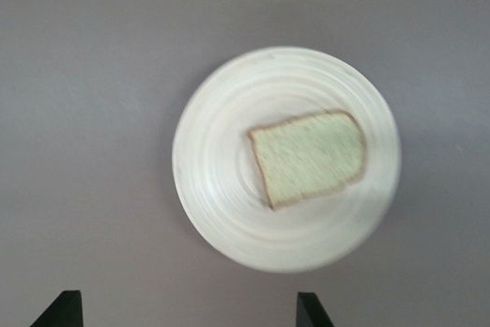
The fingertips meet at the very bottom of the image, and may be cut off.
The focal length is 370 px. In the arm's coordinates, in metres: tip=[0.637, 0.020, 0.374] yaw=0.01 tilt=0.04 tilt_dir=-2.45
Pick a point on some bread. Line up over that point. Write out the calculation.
Bread: pixel (310, 155)
Where the gripper would land: (213, 191)
Error right in the image ~ 0.134 m
Error up in the image ~ 0.050 m
Image right, in the arm's axes = (cos(yaw), sin(yaw)) = (cos(0.01), sin(0.01)) = (1.000, 0.010)
Image up, in the arm's axes = (-sin(yaw), cos(yaw)) = (-0.010, 1.000)
Move = error right * image right + error up * image up = 0.134 * (1.000, 0.010) + 0.050 * (-0.010, 1.000) = (0.134, 0.051) m
Target = tip + move = (0.637, 0.020) + (0.134, 0.051) = (0.771, 0.071) m
Distance to move = sqrt(0.134**2 + 0.051**2) = 0.143 m
Lined up before the move (within 0.02 m)? 0.143 >= 0.02, so no
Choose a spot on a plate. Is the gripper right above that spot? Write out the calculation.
Plate: pixel (267, 86)
Where the gripper would land: (213, 191)
Error right in the image ~ 0.076 m
Error up in the image ~ 0.143 m
Image right, in the arm's axes = (cos(yaw), sin(yaw)) = (cos(0.01), sin(0.01)) = (1.000, 0.010)
Image up, in the arm's axes = (-sin(yaw), cos(yaw)) = (-0.010, 1.000)
Move = error right * image right + error up * image up = 0.076 * (1.000, 0.010) + 0.143 * (-0.010, 1.000) = (0.075, 0.144) m
Target = tip + move = (0.637, 0.020) + (0.075, 0.144) = (0.712, 0.164) m
Distance to move = sqrt(0.075**2 + 0.144**2) = 0.162 m
Lined up (within 0.02 m)? 0.162 >= 0.02, so no
